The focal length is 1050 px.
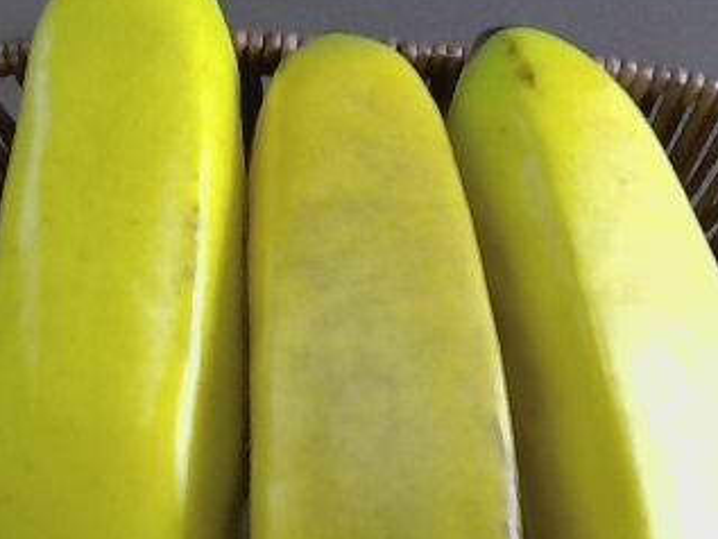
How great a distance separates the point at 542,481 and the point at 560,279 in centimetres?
2.9

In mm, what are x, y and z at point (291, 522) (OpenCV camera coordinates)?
(-8, 29, 119)

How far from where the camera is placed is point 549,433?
0.481ft

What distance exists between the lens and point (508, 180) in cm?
16.1

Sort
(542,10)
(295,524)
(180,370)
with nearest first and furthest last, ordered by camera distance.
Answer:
(295,524)
(180,370)
(542,10)

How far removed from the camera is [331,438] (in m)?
0.121

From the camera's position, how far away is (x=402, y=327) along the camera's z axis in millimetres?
125

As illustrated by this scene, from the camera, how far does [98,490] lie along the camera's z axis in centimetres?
13.5

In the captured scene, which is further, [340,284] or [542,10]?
[542,10]

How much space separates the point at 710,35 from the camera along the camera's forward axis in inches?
10.38

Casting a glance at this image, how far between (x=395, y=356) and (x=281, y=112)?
44mm

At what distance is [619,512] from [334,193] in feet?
0.187

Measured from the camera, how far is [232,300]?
146mm

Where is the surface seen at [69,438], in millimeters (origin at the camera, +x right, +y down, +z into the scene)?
(-39, 23, 138)

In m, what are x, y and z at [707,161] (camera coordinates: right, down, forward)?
(0.072, -0.022, 0.225)

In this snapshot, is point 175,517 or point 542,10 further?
point 542,10

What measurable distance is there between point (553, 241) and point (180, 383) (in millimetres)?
57

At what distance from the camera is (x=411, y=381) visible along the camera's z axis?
123mm

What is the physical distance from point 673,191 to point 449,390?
6.3 cm

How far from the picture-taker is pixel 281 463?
12.2cm

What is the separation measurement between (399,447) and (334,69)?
0.194ft

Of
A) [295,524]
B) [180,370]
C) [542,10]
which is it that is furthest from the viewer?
[542,10]
